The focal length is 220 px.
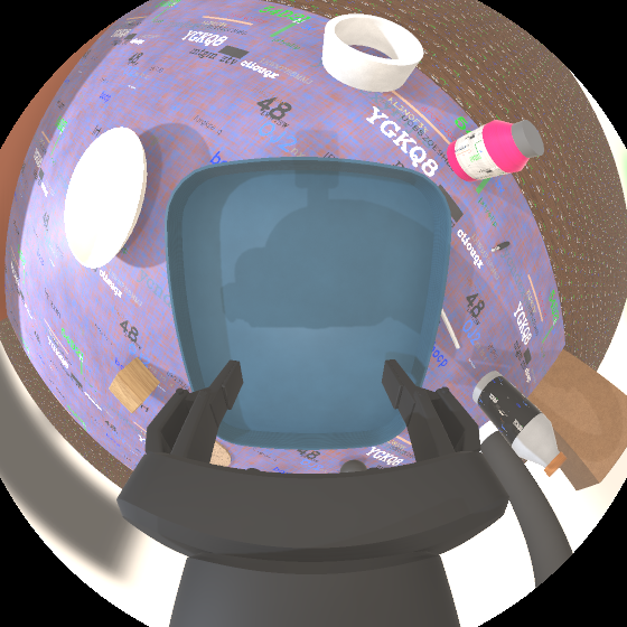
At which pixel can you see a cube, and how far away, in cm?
(133, 384), 19.3 cm

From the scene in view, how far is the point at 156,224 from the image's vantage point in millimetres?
172

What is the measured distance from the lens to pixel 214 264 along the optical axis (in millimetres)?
186

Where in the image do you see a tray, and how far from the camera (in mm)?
(307,292), 197 mm

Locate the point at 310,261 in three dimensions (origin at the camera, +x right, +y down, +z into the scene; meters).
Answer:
(-0.002, -0.045, 0.188)

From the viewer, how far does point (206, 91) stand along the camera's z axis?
12.5 cm

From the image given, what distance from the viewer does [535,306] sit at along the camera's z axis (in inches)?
8.32

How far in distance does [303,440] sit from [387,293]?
20.2 centimetres

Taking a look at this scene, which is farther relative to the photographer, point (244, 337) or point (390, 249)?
point (244, 337)

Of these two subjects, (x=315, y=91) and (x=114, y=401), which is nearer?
(x=315, y=91)

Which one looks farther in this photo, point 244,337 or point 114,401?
point 114,401

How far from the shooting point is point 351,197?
170 millimetres

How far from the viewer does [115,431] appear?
28.4 centimetres

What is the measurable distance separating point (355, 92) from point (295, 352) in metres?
0.274

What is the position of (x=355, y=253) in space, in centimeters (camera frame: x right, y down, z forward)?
(3.7, -5.3, 18.7)

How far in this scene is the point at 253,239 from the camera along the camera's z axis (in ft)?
0.592

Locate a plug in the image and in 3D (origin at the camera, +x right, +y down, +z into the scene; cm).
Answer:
[501, 246], at (21.4, -7.6, 17.9)

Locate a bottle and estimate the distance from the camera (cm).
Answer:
(488, 155), 10.5 cm

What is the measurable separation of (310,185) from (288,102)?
0.096 metres

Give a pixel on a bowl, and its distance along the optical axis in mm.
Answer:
(106, 198), 151 mm

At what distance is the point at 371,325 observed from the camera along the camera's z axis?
0.686ft

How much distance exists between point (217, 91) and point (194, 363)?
29.5 cm
